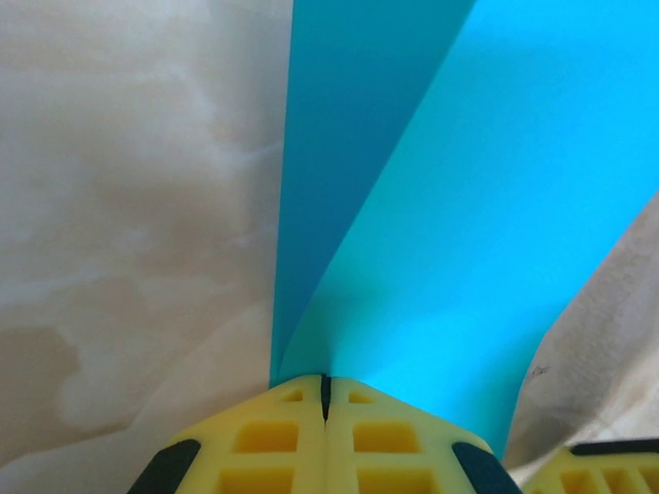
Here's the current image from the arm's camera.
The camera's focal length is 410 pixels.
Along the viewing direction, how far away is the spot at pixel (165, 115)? About 61 mm
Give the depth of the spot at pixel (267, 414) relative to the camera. About 72 mm
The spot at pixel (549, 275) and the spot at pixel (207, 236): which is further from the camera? The spot at pixel (549, 275)
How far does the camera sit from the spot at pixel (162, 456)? About 59 mm
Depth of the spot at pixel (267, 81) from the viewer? About 68 mm
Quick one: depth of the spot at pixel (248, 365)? About 83 mm
